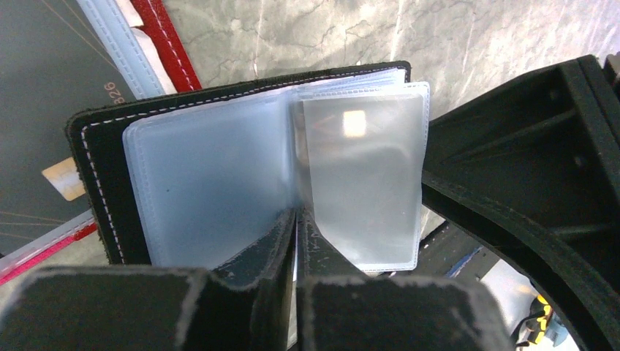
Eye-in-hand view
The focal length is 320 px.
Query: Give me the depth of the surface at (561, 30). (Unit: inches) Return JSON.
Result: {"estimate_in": 11.8}
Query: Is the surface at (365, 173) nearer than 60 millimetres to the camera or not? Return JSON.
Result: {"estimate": false}
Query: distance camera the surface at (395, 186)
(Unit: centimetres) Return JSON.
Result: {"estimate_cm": 14.5}
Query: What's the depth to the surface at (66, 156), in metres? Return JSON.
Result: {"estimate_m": 0.085}
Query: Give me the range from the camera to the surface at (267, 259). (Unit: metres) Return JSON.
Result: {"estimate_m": 0.087}
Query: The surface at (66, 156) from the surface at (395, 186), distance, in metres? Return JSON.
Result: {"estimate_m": 0.122}
